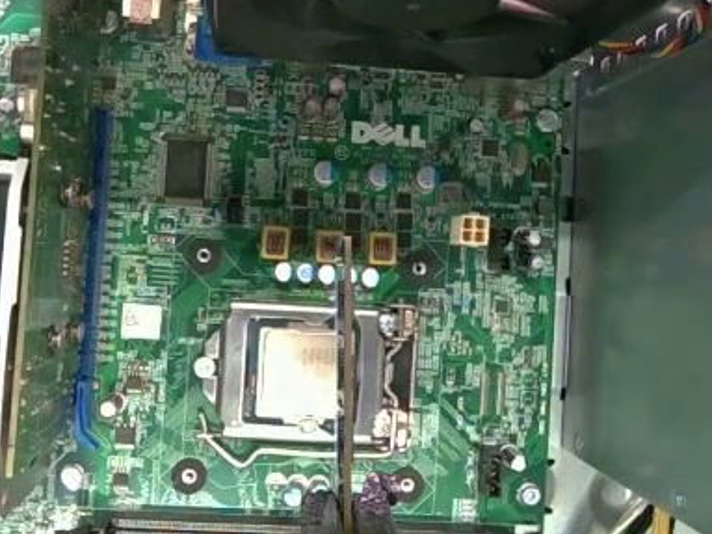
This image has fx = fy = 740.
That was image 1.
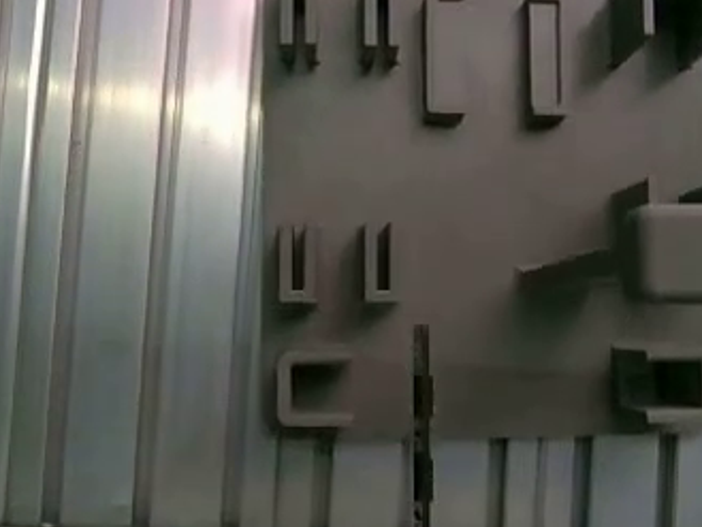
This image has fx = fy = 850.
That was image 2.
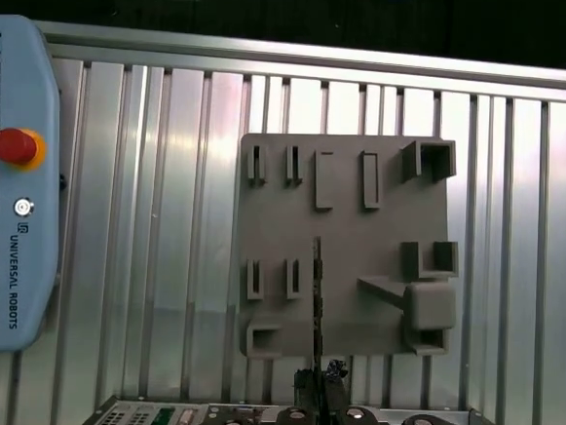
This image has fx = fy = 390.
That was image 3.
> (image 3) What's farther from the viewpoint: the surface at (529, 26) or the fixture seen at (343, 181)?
The surface at (529, 26) is further.
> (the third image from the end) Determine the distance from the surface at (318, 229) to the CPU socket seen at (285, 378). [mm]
Around 51 mm, point to point.
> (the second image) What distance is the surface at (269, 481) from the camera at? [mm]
It's roughly 375 mm from the lens.
